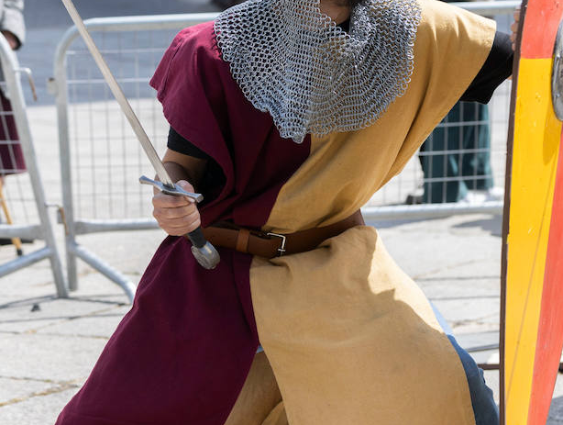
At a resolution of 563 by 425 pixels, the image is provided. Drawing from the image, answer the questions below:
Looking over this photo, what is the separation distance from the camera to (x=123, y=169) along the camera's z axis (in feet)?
20.4

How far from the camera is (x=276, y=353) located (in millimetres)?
2985

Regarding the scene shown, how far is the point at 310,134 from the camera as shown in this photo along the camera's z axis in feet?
9.80

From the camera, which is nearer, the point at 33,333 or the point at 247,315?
the point at 247,315

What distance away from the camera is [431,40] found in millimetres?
3024

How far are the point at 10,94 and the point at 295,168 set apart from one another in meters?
3.27

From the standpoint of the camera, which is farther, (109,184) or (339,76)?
(109,184)

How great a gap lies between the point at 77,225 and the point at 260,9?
10.5 ft

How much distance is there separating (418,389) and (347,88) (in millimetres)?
554

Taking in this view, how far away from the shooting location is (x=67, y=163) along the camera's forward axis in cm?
610

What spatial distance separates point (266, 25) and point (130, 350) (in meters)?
0.64

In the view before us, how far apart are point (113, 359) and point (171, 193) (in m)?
0.38

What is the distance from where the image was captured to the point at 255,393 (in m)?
3.14

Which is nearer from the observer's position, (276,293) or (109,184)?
(276,293)

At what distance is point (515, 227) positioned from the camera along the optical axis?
2634 mm

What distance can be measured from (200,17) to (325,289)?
9.16 ft

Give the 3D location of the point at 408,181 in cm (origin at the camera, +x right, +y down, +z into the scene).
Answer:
(54, -13, 708)

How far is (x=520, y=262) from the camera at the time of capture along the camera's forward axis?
2681 millimetres

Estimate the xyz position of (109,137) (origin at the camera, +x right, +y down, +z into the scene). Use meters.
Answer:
(-0.64, -0.28, 6.25)

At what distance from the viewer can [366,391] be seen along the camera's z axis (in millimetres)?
2955

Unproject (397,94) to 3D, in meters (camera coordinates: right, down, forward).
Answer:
(0.21, -0.21, 2.99)
